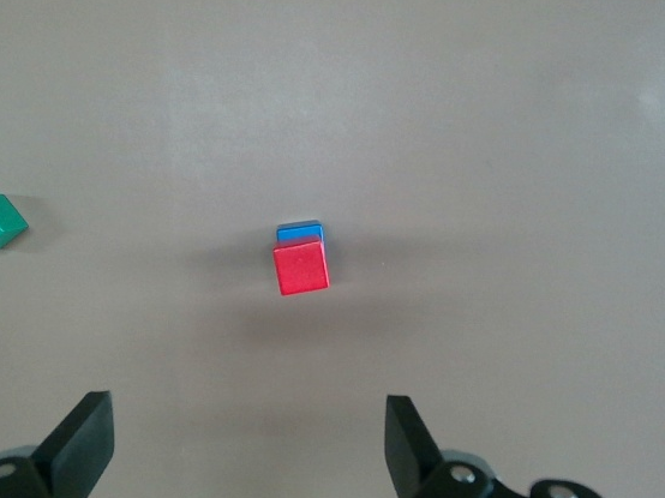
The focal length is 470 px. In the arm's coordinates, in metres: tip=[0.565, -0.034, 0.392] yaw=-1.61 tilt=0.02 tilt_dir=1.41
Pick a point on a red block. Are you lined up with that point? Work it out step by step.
Red block: at (300, 258)
Going straight down, the gripper lands at: (275, 261)
Offset right in the image ≈ 0.025 m
Offset up in the image ≈ 0.003 m
Image right, in the arm's axes = (cos(yaw), sin(yaw)) = (cos(-1.61), sin(-1.61)) = (-0.039, -0.999)
Image up, in the arm's axes = (-sin(yaw), cos(yaw)) = (0.999, -0.039)
Move = offset right × image right + offset up × image up = 0.025 × (-0.039, -0.999) + 0.003 × (0.999, -0.039) = (0.002, -0.025) m
New position = tip + move = (0.565, -0.034) + (0.002, -0.025) = (0.567, -0.059) m
Distance to move = √(0.002² + (-0.025)²) = 0.025 m
Lined up (within 0.02 m)? 0.025 ≥ 0.02, so no
